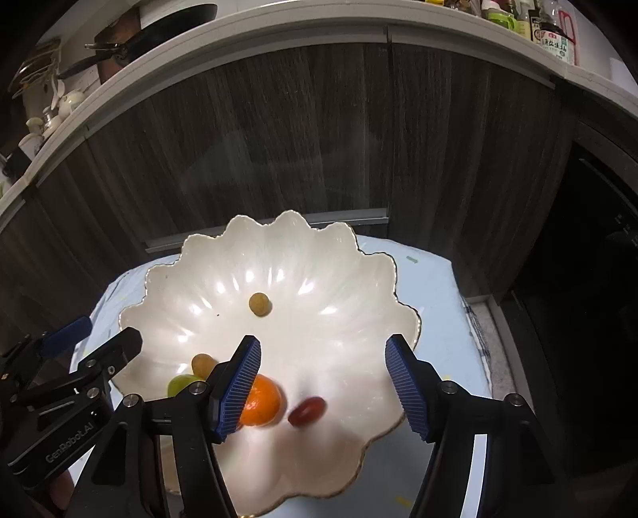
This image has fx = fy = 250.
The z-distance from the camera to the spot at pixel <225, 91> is 27.4cm.
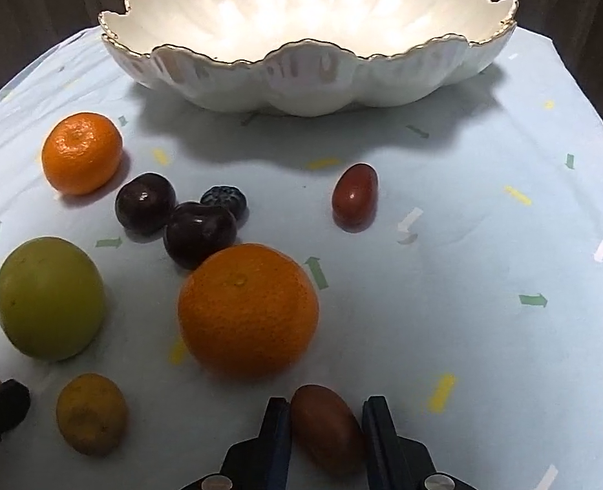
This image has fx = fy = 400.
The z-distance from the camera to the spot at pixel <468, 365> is 12.7cm.
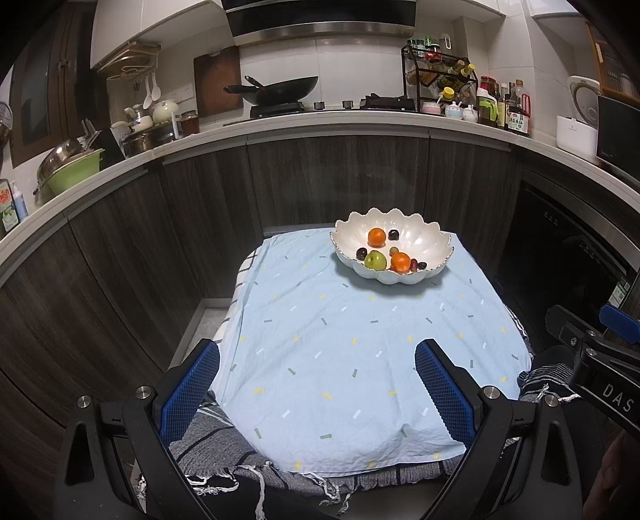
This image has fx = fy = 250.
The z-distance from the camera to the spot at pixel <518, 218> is 68.8cm.
